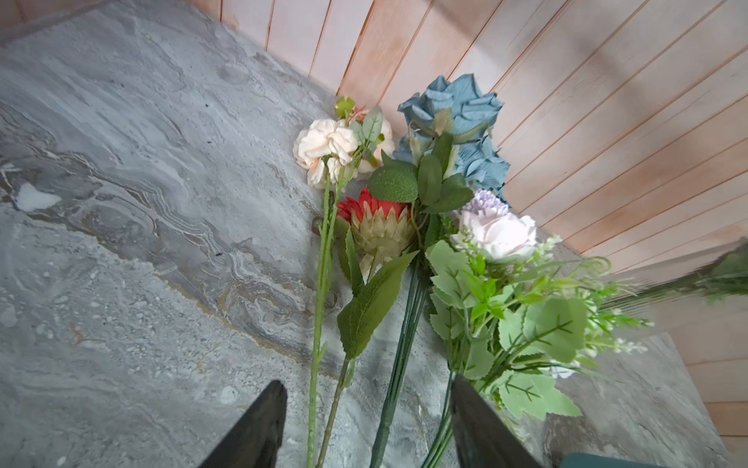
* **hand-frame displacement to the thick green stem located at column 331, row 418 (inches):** 0.9 to the left / 4.0 down / 2.1 forward
